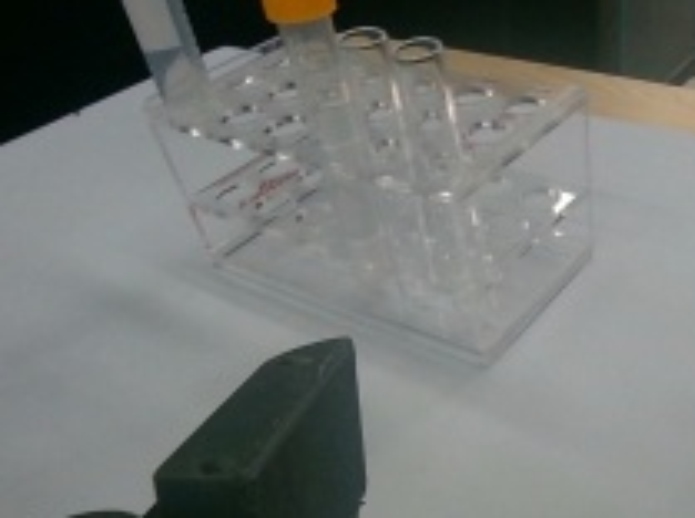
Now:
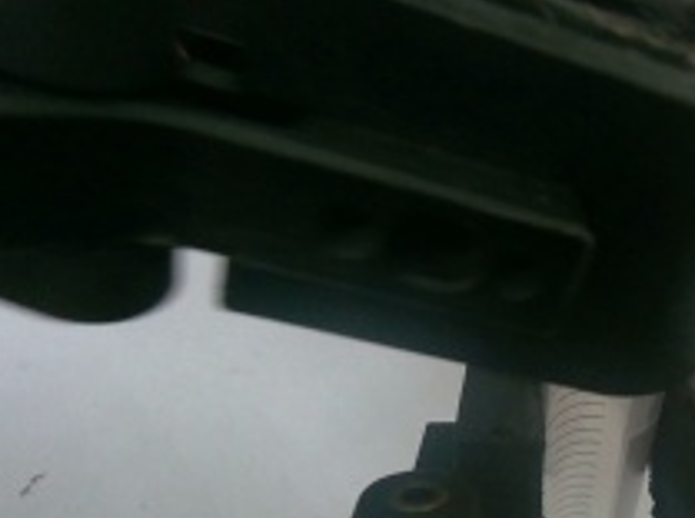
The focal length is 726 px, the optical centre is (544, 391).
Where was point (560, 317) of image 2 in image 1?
moved
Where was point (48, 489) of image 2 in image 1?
out of view
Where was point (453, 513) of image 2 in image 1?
on the gripper
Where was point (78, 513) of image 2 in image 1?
out of view
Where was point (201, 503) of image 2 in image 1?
out of view
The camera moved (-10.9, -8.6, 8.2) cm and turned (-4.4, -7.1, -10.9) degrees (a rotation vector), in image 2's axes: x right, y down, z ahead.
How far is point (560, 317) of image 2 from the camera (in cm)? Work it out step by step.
Same point in image 1: it moved, so can't triangulate
Depth ≈ 5.6 cm
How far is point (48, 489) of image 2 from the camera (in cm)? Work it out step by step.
Same point in image 1: out of view, so can't triangulate
Depth ≈ 21.4 cm
